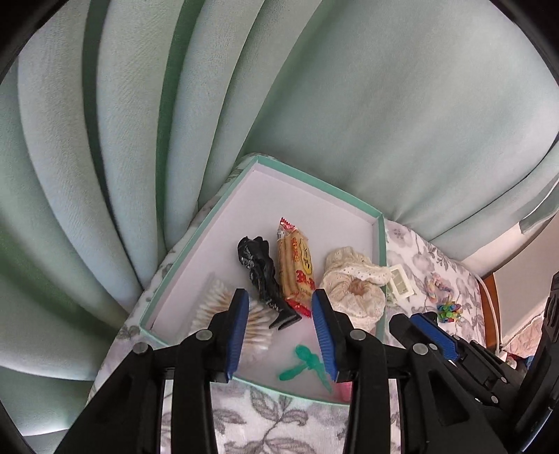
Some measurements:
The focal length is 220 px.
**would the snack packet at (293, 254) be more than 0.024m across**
yes

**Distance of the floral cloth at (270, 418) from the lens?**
0.165m

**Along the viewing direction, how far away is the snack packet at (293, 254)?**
0.247m

